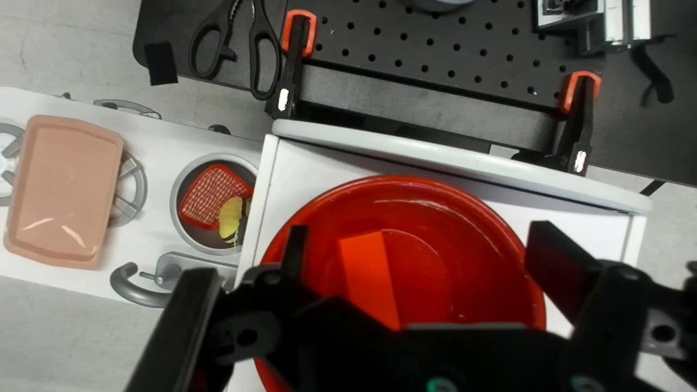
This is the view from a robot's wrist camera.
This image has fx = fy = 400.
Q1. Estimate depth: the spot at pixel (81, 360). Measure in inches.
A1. 43.7 in

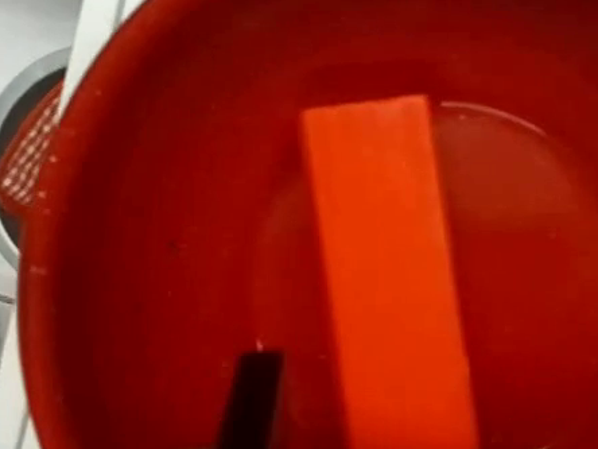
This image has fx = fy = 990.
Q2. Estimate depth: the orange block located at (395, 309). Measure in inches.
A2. 8.4 in

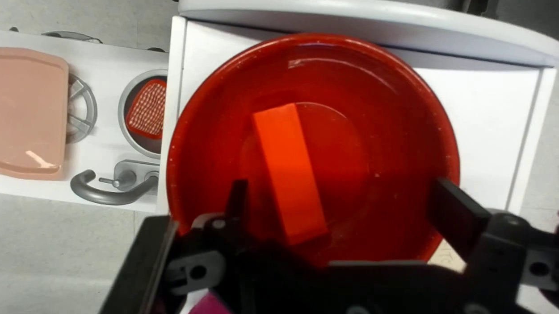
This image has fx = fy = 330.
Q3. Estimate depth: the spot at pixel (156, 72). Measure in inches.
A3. 23.1 in

